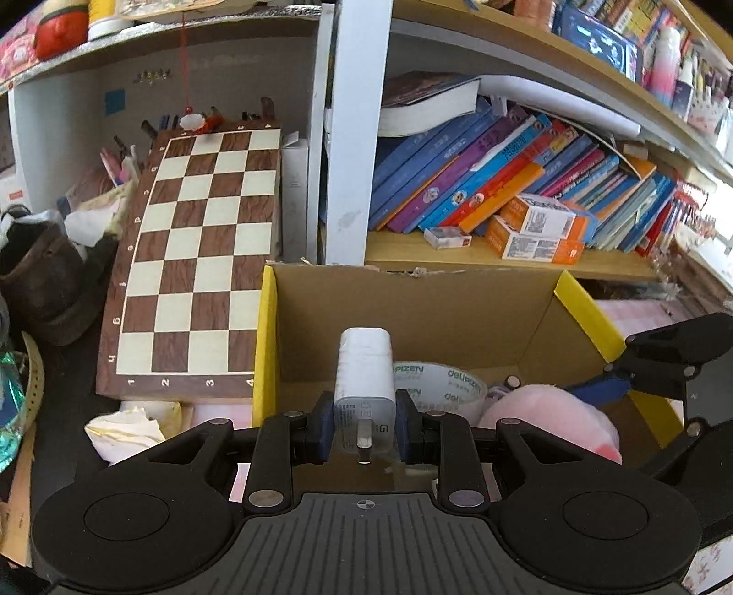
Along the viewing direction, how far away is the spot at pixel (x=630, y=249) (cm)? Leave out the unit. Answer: 53.9
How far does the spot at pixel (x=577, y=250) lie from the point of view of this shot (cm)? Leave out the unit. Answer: 43.3
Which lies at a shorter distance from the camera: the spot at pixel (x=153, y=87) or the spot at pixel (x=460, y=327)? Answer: spot at pixel (x=460, y=327)
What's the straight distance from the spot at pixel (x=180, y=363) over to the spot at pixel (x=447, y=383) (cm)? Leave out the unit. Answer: 20.0
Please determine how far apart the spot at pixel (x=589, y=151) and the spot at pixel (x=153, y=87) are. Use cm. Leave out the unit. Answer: 70.4
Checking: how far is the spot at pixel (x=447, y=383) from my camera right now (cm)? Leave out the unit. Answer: 24.9
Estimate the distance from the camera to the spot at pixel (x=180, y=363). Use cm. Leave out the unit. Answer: 22.3
